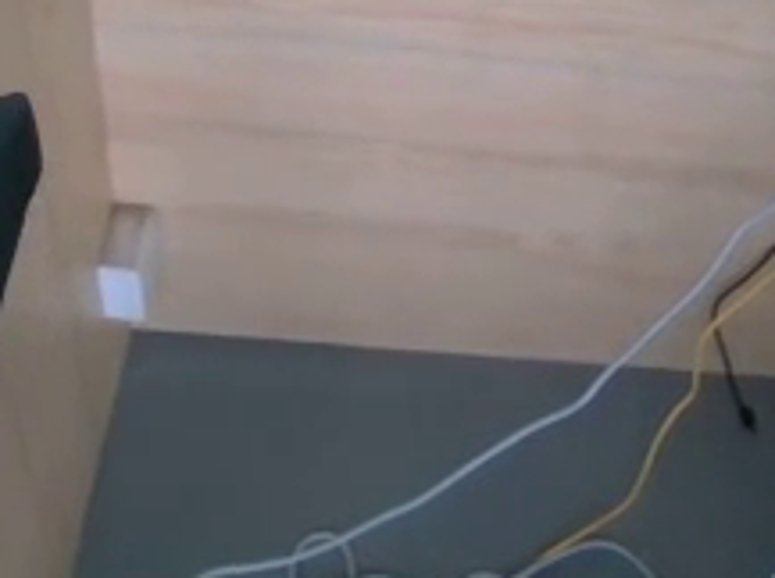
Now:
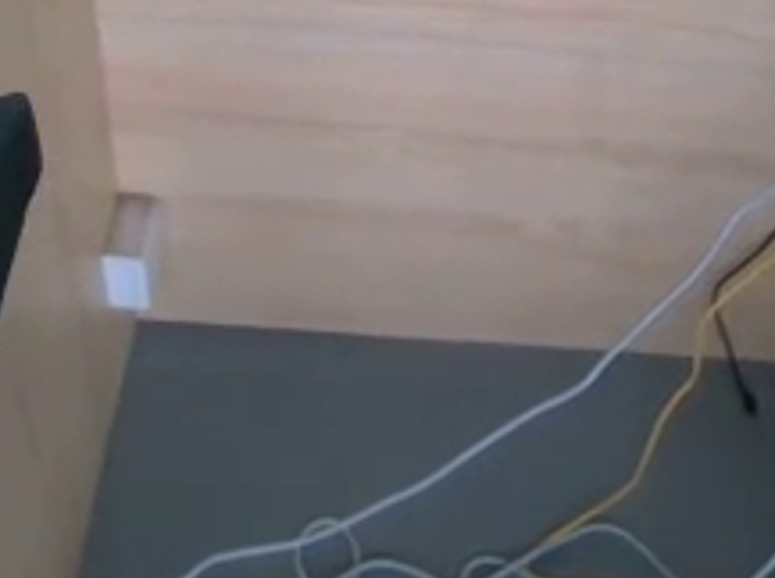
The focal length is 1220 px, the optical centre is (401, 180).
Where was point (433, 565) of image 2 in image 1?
out of view
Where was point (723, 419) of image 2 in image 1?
[721, 434]
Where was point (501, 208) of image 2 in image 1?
[500, 221]
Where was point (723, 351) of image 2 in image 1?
[721, 366]
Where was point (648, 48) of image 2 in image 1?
[649, 62]
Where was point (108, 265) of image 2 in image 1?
[103, 276]
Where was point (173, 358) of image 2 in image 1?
[168, 369]
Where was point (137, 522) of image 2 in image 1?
[130, 536]
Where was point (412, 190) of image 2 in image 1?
[410, 203]
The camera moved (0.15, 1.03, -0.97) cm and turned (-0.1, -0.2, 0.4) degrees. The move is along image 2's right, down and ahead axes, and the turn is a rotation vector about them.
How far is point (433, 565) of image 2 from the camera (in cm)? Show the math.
Match in image 1: out of view, so can't triangulate
Estimated depth ~ 119.0 cm
